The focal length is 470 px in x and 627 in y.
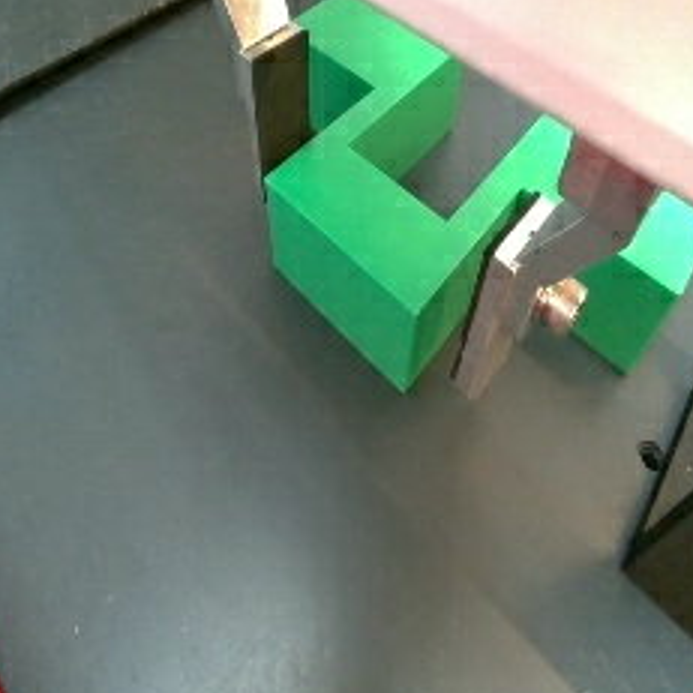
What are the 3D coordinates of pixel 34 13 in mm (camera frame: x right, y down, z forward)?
(-143, -114, 212)

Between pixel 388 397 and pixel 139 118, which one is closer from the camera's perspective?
pixel 388 397

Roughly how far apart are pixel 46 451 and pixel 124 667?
5.6cm

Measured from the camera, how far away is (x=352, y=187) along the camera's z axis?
0.484ft

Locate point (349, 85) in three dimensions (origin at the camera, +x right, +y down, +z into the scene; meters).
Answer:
(0.001, -0.076, 0.182)

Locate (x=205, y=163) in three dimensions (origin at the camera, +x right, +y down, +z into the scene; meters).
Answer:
(-0.060, -0.058, 0.198)

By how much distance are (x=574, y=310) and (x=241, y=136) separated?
15.1cm

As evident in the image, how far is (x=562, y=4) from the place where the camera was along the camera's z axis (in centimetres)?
6.4

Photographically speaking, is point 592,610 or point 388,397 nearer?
point 592,610

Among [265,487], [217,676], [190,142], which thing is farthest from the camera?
[190,142]

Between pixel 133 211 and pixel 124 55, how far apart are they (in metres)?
0.093

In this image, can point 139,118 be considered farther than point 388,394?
Yes

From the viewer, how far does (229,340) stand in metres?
0.157

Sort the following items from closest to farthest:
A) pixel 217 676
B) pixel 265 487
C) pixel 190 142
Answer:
pixel 217 676, pixel 265 487, pixel 190 142

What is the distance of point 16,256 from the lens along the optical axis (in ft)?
0.565

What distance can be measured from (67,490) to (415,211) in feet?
0.389

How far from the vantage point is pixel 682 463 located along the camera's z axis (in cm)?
13.2

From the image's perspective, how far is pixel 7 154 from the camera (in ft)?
0.654

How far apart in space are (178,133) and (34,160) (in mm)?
61

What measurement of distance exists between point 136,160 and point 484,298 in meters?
0.156

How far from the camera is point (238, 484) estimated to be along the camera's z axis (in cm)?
13.4

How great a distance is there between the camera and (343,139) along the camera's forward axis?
159mm

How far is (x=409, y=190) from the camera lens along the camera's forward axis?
193mm
